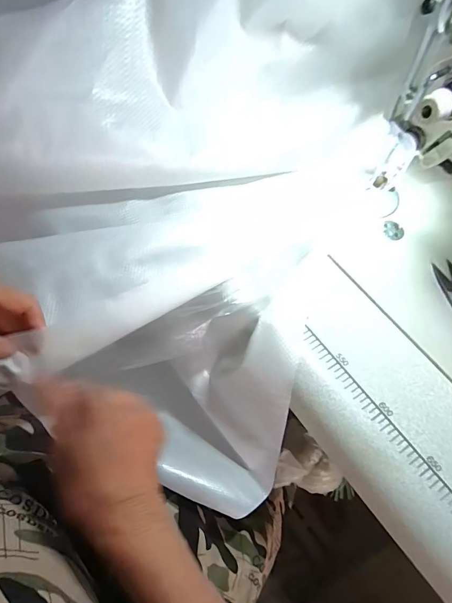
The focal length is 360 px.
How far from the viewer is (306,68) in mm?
355

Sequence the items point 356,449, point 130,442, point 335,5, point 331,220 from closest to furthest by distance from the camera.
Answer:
point 130,442 < point 356,449 < point 335,5 < point 331,220

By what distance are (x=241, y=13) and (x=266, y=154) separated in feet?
0.31

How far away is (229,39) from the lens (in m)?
0.33

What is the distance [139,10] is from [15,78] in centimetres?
10.7

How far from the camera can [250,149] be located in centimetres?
36.8

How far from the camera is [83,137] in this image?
1.032 ft

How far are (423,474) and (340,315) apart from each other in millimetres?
138

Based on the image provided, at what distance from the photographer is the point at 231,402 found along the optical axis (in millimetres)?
349

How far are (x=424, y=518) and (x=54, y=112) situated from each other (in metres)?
0.41

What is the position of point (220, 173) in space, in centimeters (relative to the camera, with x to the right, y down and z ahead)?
(-1.0, -10.6, 36.3)

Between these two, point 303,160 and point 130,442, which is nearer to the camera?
point 130,442

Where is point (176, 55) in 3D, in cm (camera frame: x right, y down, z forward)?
(-4.5, -18.4, 33.4)

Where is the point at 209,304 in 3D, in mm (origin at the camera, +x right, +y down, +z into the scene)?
(-16, 7, 318)

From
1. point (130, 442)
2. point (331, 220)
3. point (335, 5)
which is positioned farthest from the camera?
point (331, 220)

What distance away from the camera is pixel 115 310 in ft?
0.90

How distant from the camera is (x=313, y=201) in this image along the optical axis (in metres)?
0.38

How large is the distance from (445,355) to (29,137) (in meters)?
0.38

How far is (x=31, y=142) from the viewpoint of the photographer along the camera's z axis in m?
0.30

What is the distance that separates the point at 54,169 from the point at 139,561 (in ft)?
1.01

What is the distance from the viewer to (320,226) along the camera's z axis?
372mm

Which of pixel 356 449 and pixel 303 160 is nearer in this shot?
pixel 356 449

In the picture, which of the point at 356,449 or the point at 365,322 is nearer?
the point at 356,449
